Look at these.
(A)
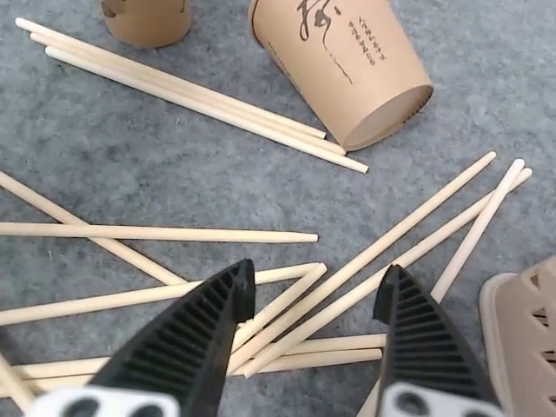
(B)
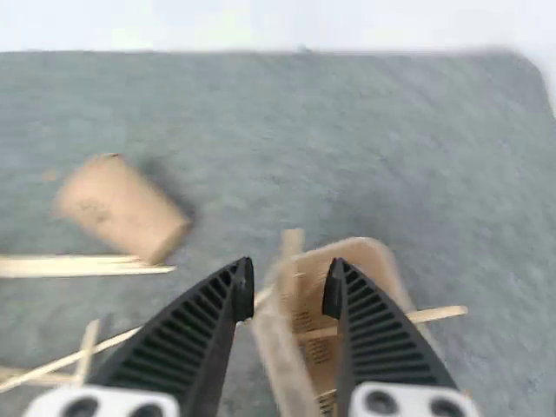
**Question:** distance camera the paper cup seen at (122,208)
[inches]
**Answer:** ~13.1 in

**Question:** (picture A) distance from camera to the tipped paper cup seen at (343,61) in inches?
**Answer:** ~7.3 in

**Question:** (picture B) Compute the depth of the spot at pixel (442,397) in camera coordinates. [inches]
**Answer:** ~2.9 in

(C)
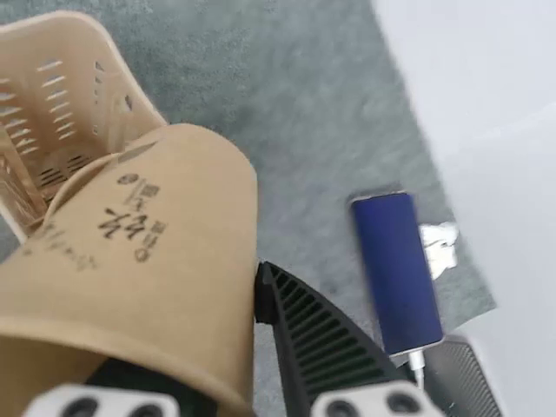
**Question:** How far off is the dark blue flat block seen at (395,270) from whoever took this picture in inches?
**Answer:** ~15.6 in

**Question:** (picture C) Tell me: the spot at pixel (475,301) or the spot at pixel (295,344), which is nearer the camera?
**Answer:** the spot at pixel (295,344)

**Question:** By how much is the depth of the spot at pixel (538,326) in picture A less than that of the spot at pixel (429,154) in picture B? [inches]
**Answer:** 12.3 in

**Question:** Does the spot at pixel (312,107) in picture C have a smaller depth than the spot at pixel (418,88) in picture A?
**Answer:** no

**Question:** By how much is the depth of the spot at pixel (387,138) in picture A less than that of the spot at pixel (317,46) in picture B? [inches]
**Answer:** 11.0 in

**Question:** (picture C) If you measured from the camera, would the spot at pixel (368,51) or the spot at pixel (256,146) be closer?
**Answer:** the spot at pixel (256,146)

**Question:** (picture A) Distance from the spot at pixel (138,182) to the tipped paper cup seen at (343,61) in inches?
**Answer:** ~4.6 in

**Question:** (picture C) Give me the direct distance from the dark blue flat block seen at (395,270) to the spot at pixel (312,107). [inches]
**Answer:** ~7.5 in

